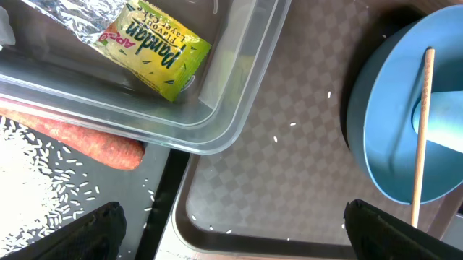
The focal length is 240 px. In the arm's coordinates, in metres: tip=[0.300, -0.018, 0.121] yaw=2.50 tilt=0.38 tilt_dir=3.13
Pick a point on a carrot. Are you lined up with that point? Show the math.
Carrot: pixel (118, 151)
Where the gripper would land: (188, 135)
Gap right in the picture ~ -0.056 m
Gap up in the picture ~ -0.002 m
Picture right, in the arm's axes = (cos(yaw), sin(yaw)) = (cos(2.50), sin(2.50)) = (-0.801, 0.598)
Picture up, in the arm's axes = (-sin(yaw), cos(yaw)) = (-0.598, -0.801)
Move = gap right * picture right + gap up * picture up = -0.056 * (-0.801, 0.598) + (-0.002) * (-0.598, -0.801) = (0.046, -0.032) m
Goal = tip + move = (0.300, -0.018) + (0.046, -0.032) = (0.346, -0.050) m
Distance to move = sqrt(0.046**2 + (-0.032)**2) = 0.056 m
Lined up (within 0.02 m)? 0.056 >= 0.02, so no
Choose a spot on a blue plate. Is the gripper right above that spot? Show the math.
Blue plate: pixel (386, 91)
Where the gripper would land: (188, 135)
Gap right in the picture ~ 0.225 m
Gap up in the picture ~ 0.037 m
Picture right, in the arm's axes = (cos(yaw), sin(yaw)) = (cos(2.50), sin(2.50)) = (-0.801, 0.598)
Picture up, in the arm's axes = (-sin(yaw), cos(yaw)) = (-0.598, -0.801)
Move = gap right * picture right + gap up * picture up = 0.225 * (-0.801, 0.598) + 0.037 * (-0.598, -0.801) = (-0.202, 0.105) m
Goal = tip + move = (0.300, -0.018) + (-0.202, 0.105) = (0.098, 0.087) m
Distance to move = sqrt((-0.202)**2 + 0.105**2) = 0.228 m
Lined up (within 0.02 m)? 0.228 >= 0.02, so no
